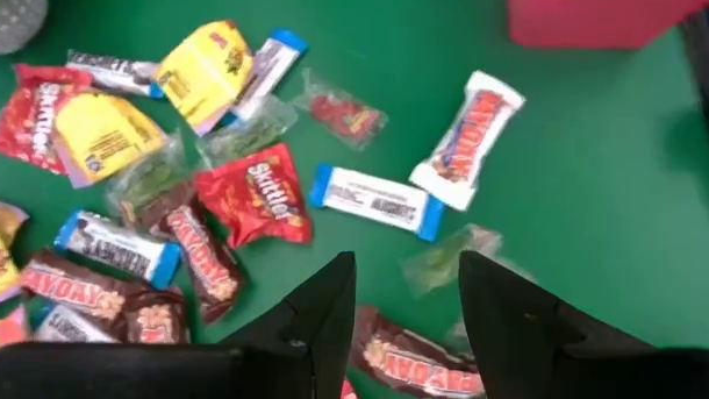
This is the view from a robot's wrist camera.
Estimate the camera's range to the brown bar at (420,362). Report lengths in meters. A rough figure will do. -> 0.22m.
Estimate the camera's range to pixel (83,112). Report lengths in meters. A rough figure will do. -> 0.28m.
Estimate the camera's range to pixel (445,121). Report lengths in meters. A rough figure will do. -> 0.29m.
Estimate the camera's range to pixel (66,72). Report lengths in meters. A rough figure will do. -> 0.30m.
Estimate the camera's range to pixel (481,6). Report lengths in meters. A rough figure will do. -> 0.32m.
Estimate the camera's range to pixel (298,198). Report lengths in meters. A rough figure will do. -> 0.27m.
